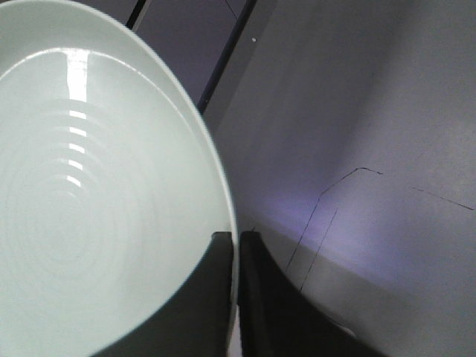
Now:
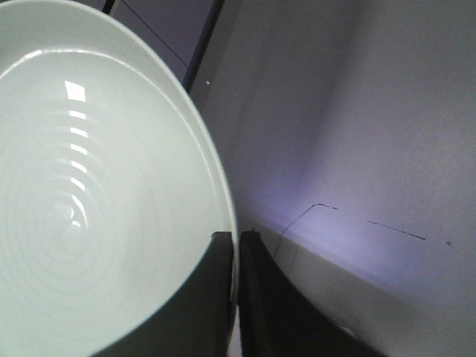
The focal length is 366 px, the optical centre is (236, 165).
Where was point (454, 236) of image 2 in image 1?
out of view
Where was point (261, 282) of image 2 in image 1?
on the gripper
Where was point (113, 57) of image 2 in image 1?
moved
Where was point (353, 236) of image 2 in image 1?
[396, 201]
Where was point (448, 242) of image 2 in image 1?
out of view
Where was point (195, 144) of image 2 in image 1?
moved
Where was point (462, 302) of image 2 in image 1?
out of view
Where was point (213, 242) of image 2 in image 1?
on the gripper
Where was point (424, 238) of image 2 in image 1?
[469, 208]
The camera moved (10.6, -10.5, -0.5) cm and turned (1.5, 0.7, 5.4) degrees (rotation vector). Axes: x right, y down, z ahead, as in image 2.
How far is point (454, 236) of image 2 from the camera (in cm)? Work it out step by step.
Same point in image 1: out of view, so can't triangulate
Estimated depth: about 96.3 cm
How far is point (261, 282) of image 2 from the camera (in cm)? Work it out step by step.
Same point in image 1: it moves with the camera, so can't triangulate
Estimated depth: about 8.5 cm
